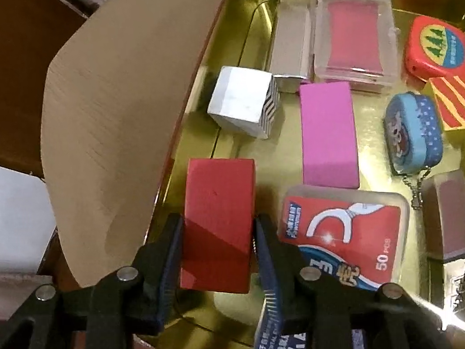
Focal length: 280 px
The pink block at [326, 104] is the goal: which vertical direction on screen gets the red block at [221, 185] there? Up
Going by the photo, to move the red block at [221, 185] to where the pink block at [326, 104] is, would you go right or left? Right
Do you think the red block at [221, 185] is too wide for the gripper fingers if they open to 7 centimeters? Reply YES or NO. NO
